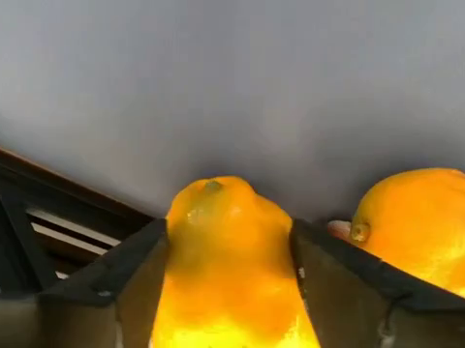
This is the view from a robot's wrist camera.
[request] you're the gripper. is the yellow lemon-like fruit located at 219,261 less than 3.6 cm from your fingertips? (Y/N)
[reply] Y
